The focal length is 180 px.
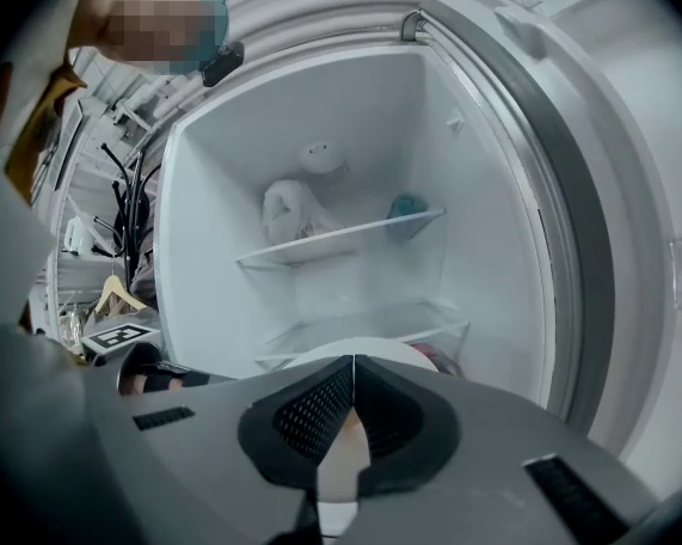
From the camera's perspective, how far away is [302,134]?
0.988 ft

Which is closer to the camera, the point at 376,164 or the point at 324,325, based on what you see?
the point at 376,164

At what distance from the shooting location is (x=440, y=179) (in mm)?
264

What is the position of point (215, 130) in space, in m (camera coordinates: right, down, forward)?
(-0.226, -0.248, 0.240)

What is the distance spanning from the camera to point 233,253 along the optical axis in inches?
13.32

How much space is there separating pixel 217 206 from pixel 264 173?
14.4 centimetres

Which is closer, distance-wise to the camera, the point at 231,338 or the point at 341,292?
the point at 231,338

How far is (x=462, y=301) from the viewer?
0.926 feet

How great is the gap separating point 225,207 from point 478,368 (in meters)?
0.571

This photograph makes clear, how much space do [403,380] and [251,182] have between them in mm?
491

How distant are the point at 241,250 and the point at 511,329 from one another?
48.3cm

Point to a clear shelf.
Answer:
(342, 239)

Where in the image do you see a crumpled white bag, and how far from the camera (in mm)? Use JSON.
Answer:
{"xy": [293, 208], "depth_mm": 420}

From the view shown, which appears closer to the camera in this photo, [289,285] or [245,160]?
[245,160]

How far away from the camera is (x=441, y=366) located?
12.12 inches

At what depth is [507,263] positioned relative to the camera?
0.162m

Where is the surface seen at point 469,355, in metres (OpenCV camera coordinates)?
(0.239, 0.157, 0.274)

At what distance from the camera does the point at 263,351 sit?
0.360m

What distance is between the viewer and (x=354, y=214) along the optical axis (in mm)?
577
